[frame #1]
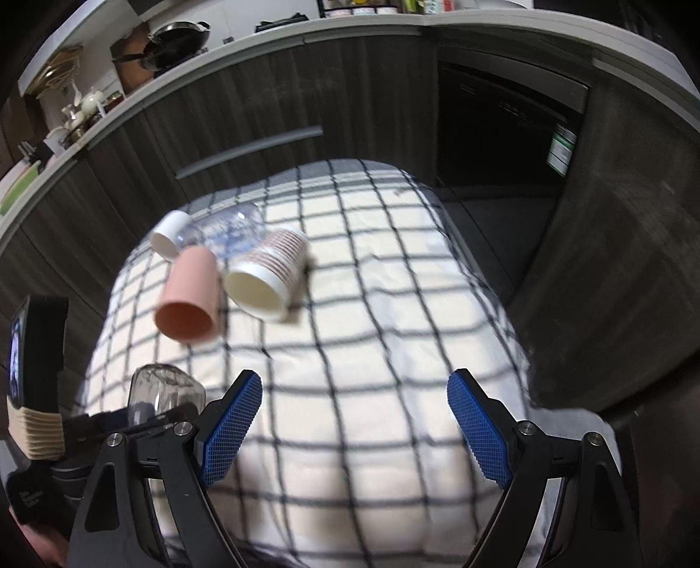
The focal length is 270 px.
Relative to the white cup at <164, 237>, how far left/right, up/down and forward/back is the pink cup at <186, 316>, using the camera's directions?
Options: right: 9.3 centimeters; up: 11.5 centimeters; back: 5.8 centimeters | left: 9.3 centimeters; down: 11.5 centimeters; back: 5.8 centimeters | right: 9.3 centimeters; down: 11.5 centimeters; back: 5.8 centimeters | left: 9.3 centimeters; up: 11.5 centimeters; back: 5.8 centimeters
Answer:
right: 9.3 centimeters; down: 11.5 centimeters; back: 5.8 centimeters
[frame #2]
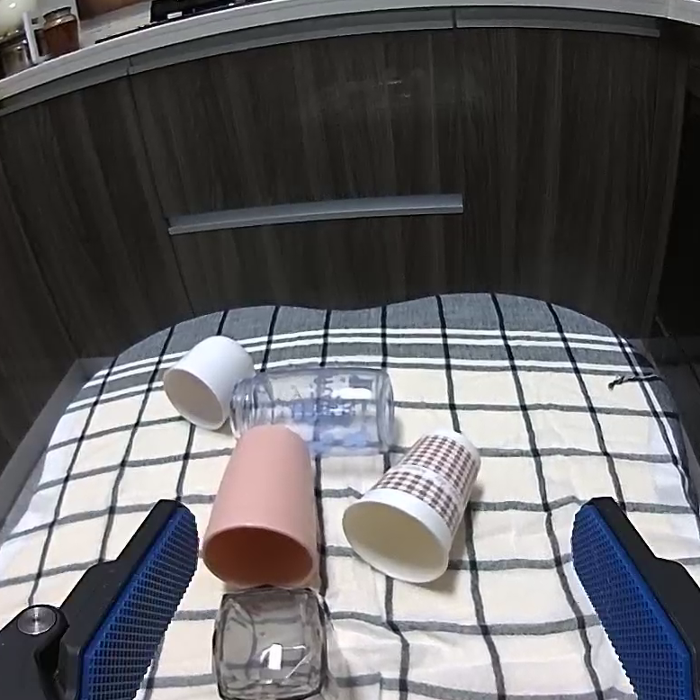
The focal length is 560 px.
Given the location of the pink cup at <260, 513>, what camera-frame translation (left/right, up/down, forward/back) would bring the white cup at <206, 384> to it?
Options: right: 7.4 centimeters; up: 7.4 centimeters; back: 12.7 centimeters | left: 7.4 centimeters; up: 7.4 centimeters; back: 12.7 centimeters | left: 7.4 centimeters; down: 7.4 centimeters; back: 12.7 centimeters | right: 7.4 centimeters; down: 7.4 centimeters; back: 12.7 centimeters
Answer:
right: 7.4 centimeters; down: 7.4 centimeters; back: 12.7 centimeters
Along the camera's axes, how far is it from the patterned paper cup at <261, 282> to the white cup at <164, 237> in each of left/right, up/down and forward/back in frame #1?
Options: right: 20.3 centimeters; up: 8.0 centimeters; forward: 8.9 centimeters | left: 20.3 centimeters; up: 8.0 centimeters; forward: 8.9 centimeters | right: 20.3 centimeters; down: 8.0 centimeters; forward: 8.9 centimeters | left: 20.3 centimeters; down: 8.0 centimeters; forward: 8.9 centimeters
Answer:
left: 20.3 centimeters; up: 8.0 centimeters; forward: 8.9 centimeters
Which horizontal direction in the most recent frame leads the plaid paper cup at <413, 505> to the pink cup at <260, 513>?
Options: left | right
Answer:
left
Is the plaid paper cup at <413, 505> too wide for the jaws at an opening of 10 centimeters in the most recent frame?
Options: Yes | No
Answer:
No
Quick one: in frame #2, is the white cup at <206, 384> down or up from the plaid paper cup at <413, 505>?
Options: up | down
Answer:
up
